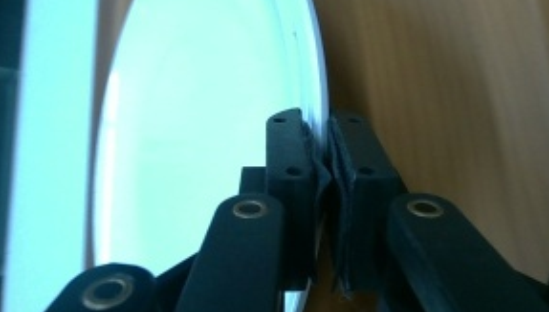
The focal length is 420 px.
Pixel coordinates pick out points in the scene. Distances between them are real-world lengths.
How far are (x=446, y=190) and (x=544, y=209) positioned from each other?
0.98 inches

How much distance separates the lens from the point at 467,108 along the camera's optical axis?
11.6cm

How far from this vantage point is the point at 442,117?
0.121m

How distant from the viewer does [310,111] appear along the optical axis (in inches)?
4.57

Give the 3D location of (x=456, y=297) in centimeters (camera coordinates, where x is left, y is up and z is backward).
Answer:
(-2.5, -1.9, -5.6)

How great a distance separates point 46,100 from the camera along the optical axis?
409 mm

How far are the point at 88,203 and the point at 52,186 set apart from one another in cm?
8.9

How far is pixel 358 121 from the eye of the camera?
0.104 metres

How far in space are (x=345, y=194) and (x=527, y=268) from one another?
5.3 cm

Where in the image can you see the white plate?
(197, 125)

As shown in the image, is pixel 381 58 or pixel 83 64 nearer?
pixel 381 58

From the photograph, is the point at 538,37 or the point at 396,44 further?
the point at 396,44

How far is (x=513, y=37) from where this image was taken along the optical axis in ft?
0.358

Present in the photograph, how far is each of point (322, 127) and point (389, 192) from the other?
0.110ft

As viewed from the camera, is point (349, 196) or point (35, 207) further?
point (35, 207)

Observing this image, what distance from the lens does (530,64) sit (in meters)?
0.105

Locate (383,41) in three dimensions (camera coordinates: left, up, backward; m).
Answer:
(-0.037, 0.039, -0.139)

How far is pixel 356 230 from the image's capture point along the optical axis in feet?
0.277
